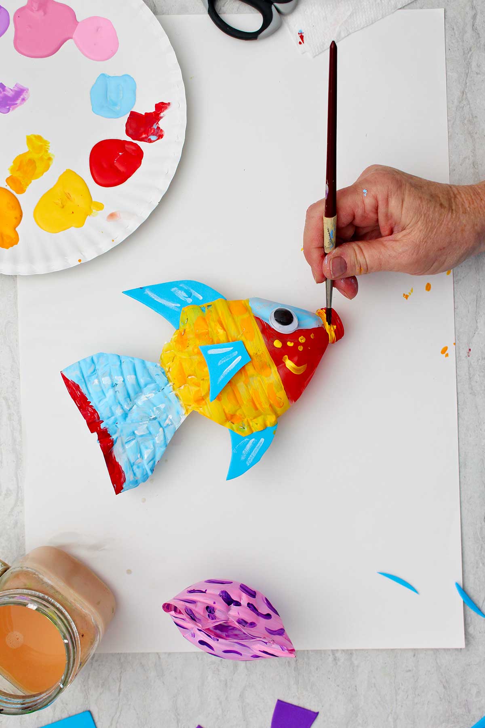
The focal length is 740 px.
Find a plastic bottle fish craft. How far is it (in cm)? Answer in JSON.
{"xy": [201, 376], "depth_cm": 51.7}
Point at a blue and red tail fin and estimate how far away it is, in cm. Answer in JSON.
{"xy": [125, 413], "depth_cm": 52.9}
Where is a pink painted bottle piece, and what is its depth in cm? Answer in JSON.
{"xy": [229, 621], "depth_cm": 50.3}
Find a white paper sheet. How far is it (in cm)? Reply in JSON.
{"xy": [351, 394], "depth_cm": 56.1}
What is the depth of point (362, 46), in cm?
56.3
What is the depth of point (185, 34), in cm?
56.2
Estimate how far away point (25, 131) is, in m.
0.551
